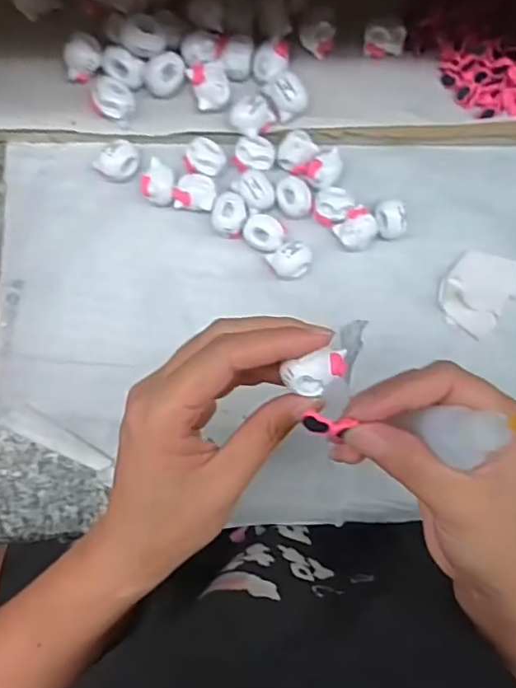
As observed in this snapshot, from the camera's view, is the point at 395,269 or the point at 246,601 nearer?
the point at 246,601

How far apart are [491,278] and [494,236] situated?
3.0 centimetres

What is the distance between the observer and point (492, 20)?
0.361 metres

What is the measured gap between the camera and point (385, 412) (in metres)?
0.219

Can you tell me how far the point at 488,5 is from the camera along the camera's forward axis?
0.360m

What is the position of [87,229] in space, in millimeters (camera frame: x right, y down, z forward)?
(-105, -71, 375)

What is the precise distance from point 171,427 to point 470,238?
0.259 metres

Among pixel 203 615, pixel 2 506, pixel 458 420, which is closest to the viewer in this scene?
pixel 458 420

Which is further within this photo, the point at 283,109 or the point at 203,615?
the point at 283,109

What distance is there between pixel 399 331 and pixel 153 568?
216mm

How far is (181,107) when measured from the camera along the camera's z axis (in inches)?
14.58

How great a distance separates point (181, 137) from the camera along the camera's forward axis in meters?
0.372

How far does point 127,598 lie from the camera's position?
0.771 feet

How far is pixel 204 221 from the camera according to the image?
375 millimetres

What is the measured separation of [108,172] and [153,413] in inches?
8.33

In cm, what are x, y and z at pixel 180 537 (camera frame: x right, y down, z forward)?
(-3.0, 7.7, 22.8)

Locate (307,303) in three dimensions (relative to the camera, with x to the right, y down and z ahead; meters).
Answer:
(0.032, -0.025, 0.371)

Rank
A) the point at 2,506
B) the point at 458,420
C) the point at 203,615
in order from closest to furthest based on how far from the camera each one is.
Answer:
the point at 458,420 → the point at 203,615 → the point at 2,506

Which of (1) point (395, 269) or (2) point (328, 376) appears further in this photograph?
(1) point (395, 269)

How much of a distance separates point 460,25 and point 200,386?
30.4cm

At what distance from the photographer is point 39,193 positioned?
376 mm

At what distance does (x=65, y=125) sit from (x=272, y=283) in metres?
0.158

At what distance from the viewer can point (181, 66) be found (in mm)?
361
